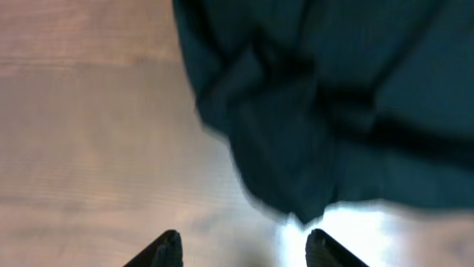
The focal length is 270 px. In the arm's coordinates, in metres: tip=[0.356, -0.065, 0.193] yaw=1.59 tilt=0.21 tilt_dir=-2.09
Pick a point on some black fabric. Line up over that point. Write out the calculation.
Black fabric: pixel (350, 87)
Spot straight below the gripper: (274, 131)
Gap right in the image ~ 0.066 m
Gap up in the image ~ 0.034 m
Image right, in the arm's axes = (cos(yaw), sin(yaw)) = (cos(1.59), sin(1.59)) = (-0.019, 1.000)
Image up, in the arm's axes = (-sin(yaw), cos(yaw)) = (-1.000, -0.019)
Move = gap right * image right + gap up * image up = 0.066 * (-0.019, 1.000) + 0.034 * (-1.000, -0.019) = (-0.035, 0.065) m
New position = tip + move = (0.356, -0.065) + (-0.035, 0.065) = (0.321, 0.000) m
Distance to move = sqrt((-0.035)**2 + 0.065**2) = 0.074 m
Lined up before the move (within 0.02 m)? 0.074 >= 0.02, so no
